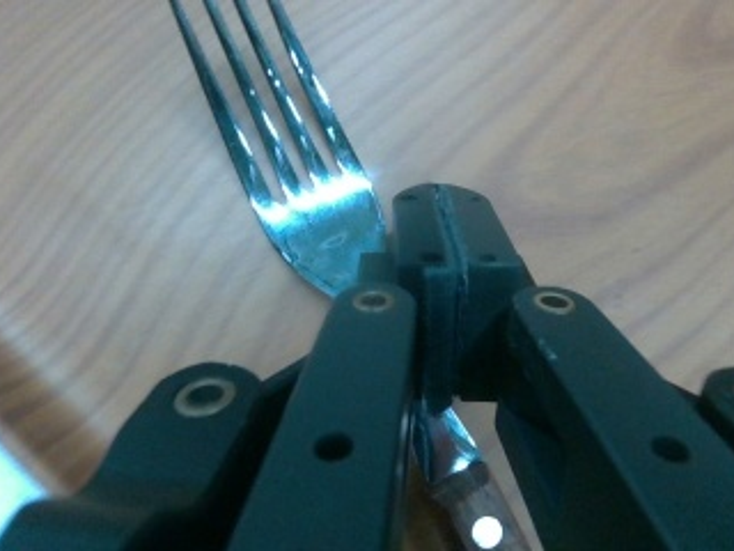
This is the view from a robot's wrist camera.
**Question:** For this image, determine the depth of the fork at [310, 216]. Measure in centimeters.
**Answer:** 10.3

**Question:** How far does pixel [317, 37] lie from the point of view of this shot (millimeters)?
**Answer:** 106

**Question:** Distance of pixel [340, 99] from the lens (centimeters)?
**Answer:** 10.6

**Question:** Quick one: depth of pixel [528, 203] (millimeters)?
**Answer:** 109

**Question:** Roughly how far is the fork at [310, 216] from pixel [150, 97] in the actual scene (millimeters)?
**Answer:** 39

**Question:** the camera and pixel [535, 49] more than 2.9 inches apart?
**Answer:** Yes

